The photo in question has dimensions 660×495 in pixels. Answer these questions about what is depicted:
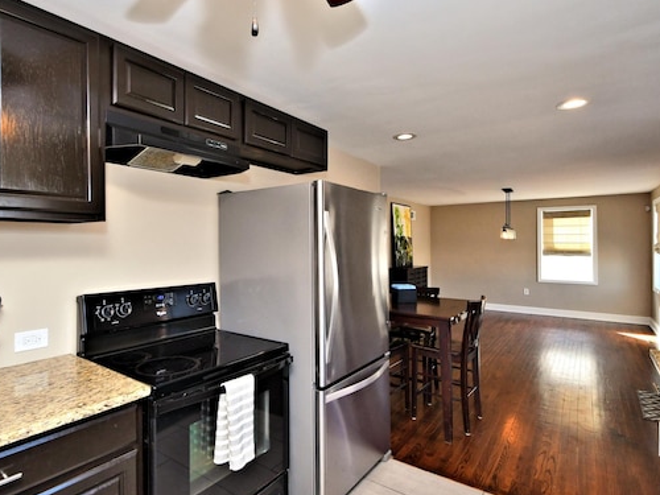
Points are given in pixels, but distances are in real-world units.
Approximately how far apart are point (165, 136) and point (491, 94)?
191 centimetres

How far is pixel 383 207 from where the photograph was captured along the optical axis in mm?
2474

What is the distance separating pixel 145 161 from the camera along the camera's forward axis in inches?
68.1

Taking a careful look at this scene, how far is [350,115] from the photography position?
8.60 feet

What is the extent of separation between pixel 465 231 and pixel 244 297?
7300 millimetres

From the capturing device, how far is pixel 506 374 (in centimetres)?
423

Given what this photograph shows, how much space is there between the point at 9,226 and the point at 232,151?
0.98m

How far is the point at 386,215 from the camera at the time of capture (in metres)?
2.56

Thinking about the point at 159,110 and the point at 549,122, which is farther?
the point at 549,122

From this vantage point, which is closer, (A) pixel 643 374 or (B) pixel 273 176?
(B) pixel 273 176

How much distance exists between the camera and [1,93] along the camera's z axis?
50.2 inches

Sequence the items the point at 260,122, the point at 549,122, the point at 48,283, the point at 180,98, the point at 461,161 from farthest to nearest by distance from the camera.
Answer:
the point at 461,161, the point at 549,122, the point at 260,122, the point at 180,98, the point at 48,283

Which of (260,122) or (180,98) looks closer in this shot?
(180,98)

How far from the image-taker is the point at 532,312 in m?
7.72

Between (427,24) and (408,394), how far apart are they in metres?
2.84

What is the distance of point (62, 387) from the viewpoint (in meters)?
1.28

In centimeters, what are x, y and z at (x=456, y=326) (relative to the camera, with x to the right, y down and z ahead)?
(218, 138, 648)

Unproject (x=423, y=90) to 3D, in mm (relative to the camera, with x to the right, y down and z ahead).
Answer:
(552, -934, 2253)

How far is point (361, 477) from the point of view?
87.7 inches

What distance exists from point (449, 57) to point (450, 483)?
2431 millimetres

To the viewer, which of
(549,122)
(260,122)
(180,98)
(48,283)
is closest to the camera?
(48,283)

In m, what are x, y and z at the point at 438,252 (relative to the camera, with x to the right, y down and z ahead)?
(2.56, 0.13, 8.83)

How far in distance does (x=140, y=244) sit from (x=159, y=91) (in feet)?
2.55
